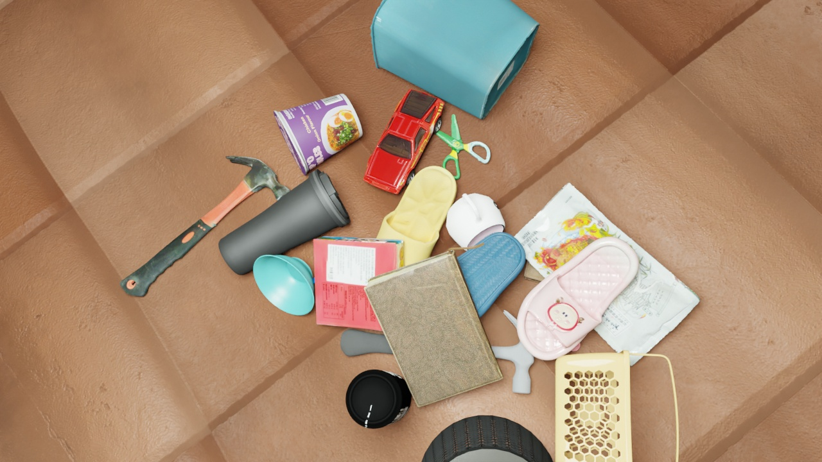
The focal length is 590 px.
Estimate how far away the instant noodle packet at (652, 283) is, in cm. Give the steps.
Edges: (540, 210), (666, 335)
True size across the view ≈ 27.6 cm
Size in pixels = sqrt((666 - 540)^2 + (335 - 210)^2) = 177 px
Depth = focal length * true size / size in pixels = 590 * 27.6 / 177 = 92.0 cm
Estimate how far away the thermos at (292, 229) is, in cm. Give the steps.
Edges: (220, 253), (338, 194)
True size across the view ≈ 22.2 cm
Size in pixels = sqrt((338 - 220)^2 + (253 - 194)^2) = 132 px
Depth = focal length * true size / size in pixels = 590 * 22.2 / 132 = 99.2 cm
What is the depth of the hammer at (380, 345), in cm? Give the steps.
Edges: (340, 336), (530, 378)
True size across the view ≈ 31.4 cm
Size in pixels = sqrt((530 - 340)^2 + (378 - 336)^2) = 195 px
Depth = focal length * true size / size in pixels = 590 * 31.4 / 195 = 95.0 cm
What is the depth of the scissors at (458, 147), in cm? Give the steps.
Edges: (450, 118), (490, 157)
True size across the view ≈ 9.8 cm
Size in pixels = sqrt((490 - 450)^2 + (157 - 118)^2) = 56 px
Depth = focal length * true size / size in pixels = 590 * 9.8 / 56 = 103.2 cm
